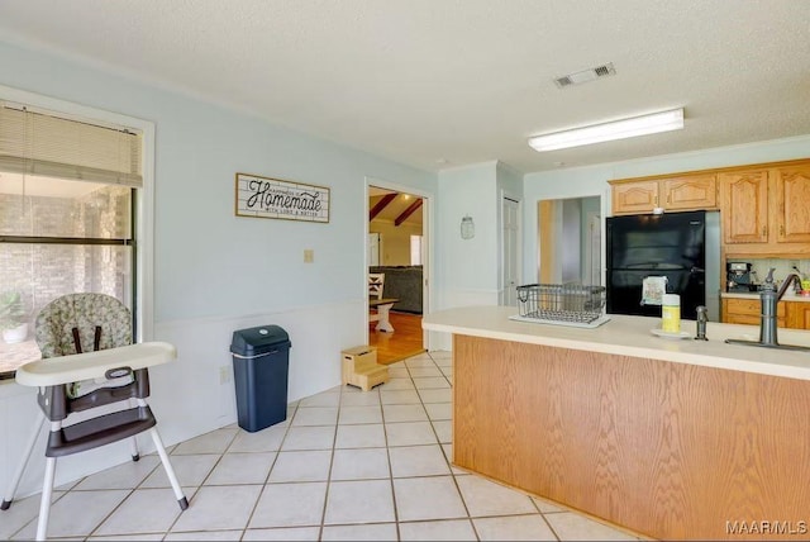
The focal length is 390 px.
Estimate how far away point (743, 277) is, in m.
3.867
